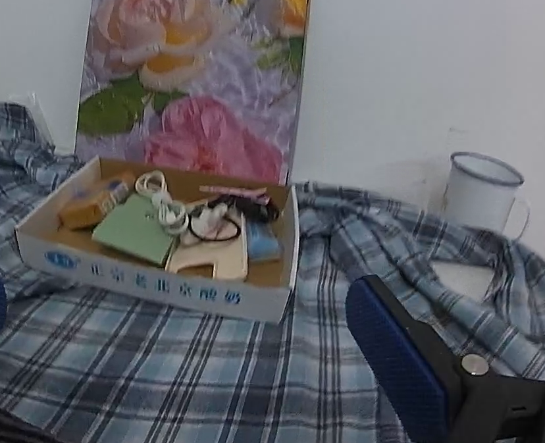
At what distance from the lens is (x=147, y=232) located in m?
0.36

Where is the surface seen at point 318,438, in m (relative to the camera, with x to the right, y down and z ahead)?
(0.036, 0.137, 0.231)

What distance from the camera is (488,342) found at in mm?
294

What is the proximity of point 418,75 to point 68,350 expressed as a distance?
517mm

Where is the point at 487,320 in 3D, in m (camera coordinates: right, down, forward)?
(0.186, 0.089, 0.304)

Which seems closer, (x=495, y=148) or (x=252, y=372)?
(x=252, y=372)

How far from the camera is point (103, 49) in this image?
0.47 meters

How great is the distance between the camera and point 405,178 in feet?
1.89

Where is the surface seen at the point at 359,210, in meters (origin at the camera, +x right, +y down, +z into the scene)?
(0.092, -0.009, 0.421)

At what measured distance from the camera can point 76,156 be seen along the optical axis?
1.606ft

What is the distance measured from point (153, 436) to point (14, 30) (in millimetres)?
611

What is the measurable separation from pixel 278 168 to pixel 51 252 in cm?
28.5

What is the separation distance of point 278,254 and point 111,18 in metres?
0.38

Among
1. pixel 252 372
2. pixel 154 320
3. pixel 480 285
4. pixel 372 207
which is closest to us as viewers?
pixel 252 372

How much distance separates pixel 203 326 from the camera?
30.9cm

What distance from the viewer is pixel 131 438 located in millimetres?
209

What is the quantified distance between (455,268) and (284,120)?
0.27 metres

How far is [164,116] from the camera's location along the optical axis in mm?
486

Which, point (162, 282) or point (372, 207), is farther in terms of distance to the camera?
point (372, 207)

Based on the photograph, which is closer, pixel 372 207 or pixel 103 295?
pixel 103 295

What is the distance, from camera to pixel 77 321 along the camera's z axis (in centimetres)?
28.2

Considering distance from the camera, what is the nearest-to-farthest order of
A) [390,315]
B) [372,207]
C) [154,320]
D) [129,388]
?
[390,315]
[129,388]
[154,320]
[372,207]

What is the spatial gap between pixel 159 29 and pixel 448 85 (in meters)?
0.40
